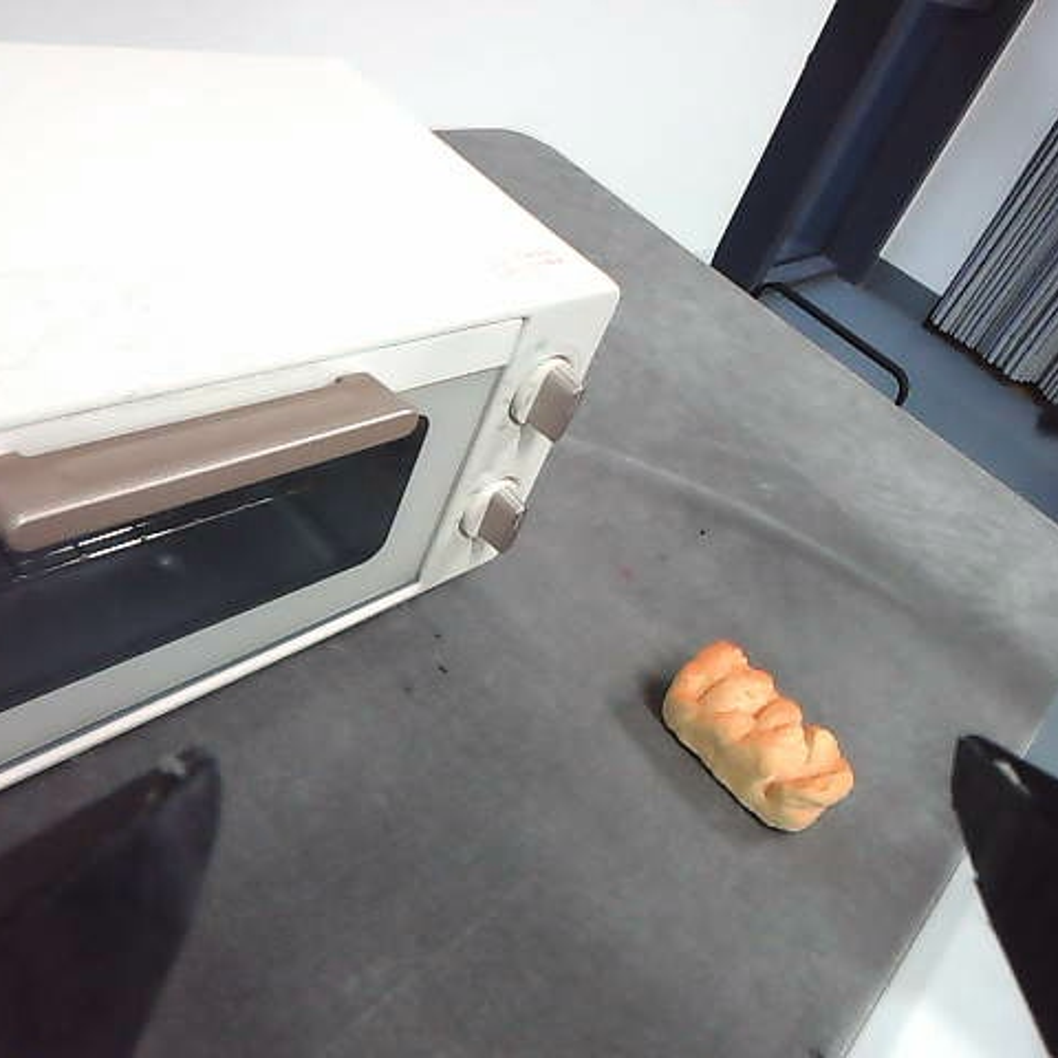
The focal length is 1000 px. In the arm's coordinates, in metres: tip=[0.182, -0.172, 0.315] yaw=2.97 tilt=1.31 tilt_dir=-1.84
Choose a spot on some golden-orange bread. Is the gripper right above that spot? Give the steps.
Golden-orange bread: at (757, 735)
Where the gripper would land: below the picture
Offset right in the picture ≈ 0.176 m
Offset up in the picture ≈ 0.270 m
Picture right, in the arm's axes = (cos(yaw), sin(yaw)) = (cos(2.97), sin(2.97)) = (-0.985, 0.171)
Picture up, in the arm's axes = (-sin(yaw), cos(yaw)) = (-0.171, -0.985)
Move = offset right × picture right + offset up × picture up = 0.176 × (-0.985, 0.171) + 0.270 × (-0.171, -0.985) = (-0.220, -0.236) m
Goal = tip + move = (0.182, -0.172) + (-0.220, -0.236) = (-0.038, -0.408) m
Distance to move = √((-0.220)² + (-0.236)²) = 0.323 m
Lined up (within 0.02 m)? 0.323 ≥ 0.02, so no
